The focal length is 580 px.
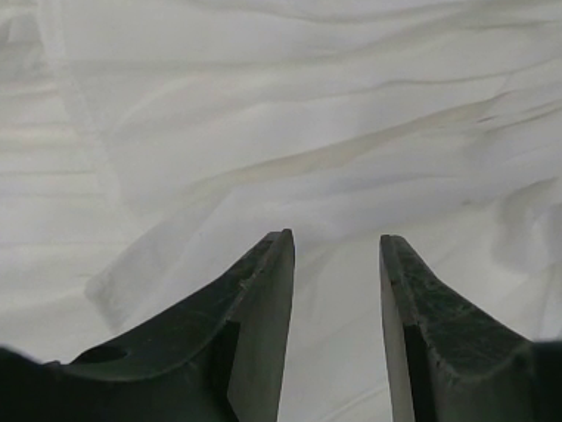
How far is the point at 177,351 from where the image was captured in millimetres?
78

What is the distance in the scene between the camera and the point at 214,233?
20.9cm

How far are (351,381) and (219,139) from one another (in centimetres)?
11.5

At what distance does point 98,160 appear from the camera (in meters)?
0.237

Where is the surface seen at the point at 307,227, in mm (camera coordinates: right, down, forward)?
(10, 6, 209)

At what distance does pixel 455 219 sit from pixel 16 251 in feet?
0.611

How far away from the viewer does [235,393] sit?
0.084 meters

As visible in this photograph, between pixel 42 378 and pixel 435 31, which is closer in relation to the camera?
pixel 42 378

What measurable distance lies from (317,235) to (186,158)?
59mm

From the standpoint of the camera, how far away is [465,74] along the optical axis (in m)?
0.192

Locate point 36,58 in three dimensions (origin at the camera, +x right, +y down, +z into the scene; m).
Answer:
(-0.085, -0.054, 0.212)

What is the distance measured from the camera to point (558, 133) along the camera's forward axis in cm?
18.4

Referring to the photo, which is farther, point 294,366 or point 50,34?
point 294,366

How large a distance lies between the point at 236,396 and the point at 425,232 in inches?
5.76

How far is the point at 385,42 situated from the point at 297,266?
0.292ft

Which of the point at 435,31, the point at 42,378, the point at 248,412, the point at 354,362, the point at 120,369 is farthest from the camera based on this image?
the point at 354,362

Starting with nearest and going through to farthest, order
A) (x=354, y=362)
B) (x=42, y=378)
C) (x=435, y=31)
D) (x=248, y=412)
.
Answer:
(x=42, y=378), (x=248, y=412), (x=435, y=31), (x=354, y=362)

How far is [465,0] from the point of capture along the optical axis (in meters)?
0.185

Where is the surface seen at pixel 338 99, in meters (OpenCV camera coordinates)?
(0.021, -0.040, 0.205)

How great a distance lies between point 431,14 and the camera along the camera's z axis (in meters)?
0.189

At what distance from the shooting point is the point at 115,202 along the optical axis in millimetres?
242

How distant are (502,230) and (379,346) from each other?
0.069 metres

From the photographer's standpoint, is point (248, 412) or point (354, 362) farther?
point (354, 362)
